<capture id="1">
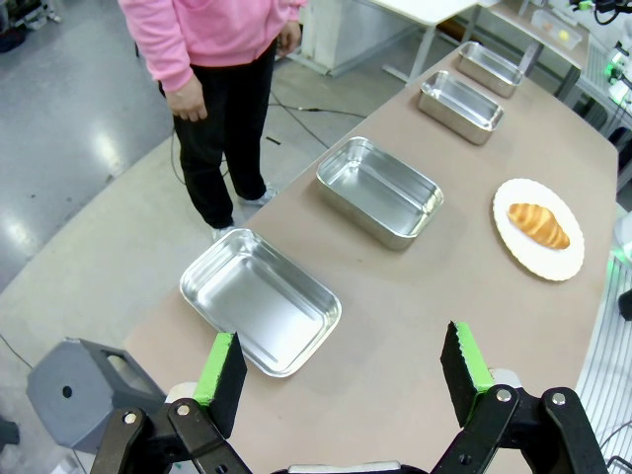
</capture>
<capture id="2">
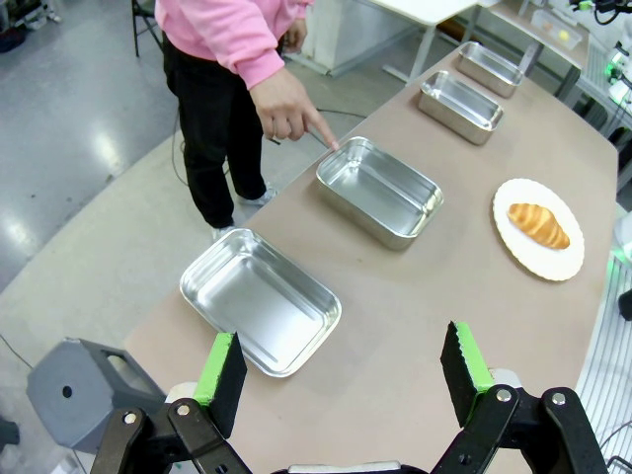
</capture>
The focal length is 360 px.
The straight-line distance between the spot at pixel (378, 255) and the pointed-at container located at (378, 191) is 123 mm.
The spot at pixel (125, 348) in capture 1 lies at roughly 420 mm from the camera.
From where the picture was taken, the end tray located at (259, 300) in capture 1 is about 480 mm away.
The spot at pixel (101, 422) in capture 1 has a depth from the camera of 704 mm.
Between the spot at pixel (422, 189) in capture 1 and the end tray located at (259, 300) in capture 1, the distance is 312 mm.
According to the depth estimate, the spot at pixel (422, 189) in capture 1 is 563 mm from the camera.
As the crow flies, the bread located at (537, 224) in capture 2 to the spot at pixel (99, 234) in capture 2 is 1697 mm.
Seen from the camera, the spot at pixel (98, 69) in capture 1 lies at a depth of 2095 mm.
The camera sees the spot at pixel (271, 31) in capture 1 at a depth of 760 mm.
